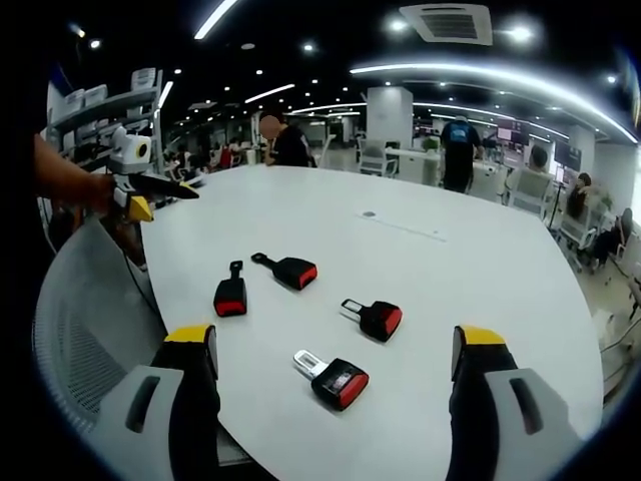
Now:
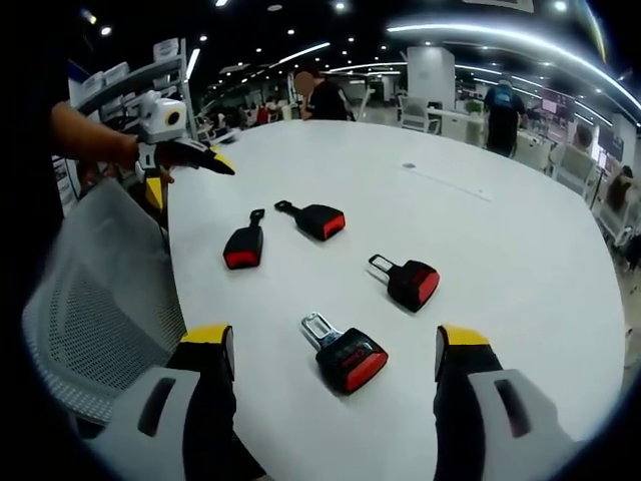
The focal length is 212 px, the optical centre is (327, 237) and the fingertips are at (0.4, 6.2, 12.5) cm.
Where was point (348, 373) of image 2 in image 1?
[339, 392]
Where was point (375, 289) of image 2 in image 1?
[348, 326]
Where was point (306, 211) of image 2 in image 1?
[282, 264]
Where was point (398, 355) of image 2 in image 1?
[375, 376]
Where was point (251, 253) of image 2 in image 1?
[239, 302]
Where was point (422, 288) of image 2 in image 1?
[388, 322]
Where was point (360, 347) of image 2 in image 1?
[346, 371]
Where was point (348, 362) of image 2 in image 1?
[337, 384]
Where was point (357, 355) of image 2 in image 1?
[344, 377]
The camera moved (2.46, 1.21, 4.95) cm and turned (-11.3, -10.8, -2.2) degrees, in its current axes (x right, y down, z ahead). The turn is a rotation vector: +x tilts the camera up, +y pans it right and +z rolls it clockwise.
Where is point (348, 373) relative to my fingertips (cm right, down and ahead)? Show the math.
Match in image 1: (339, 392)
Lens distortion: too large to triangulate
Estimated depth: about 14.0 cm
Right of the camera: about 1.6 cm
Down from the camera: about 10.6 cm
From the fingertips = (right, down, depth) - fingertips = (1.6, 10.6, 14.0) - (0.4, 6.2, 12.5) = (1.2, 4.4, 1.5) cm
If I closed now, would that point be between the fingertips? no
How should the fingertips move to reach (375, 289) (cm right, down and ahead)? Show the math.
Match in image 1: (348, 326)
Lens distortion: small
With the camera's turn undone = (348, 326) rotated by (11.3, 10.8, 2.2) degrees = (385, 284)
Disparity in x = 385 - 375 = 10 px
Pixels from centre = 385 - 327 = 58 px
Depth = (focal length * move right - pixels from centre * move ahead) / disparity = (212 * 2.46 - 58 * 4.95) / 10 = (521.52 - 287.1) / 10 = 234.42 / 10 = 23.4 cm
Right of the camera: about 5.5 cm
Down from the camera: about 5.9 cm
From the fingertips = (right, down, depth) - fingertips = (5.5, 5.9, 23.4) - (0.4, 6.2, 12.5) = (5.1, -0.3, 10.9) cm
If I closed now, would that point be between the fingertips? no
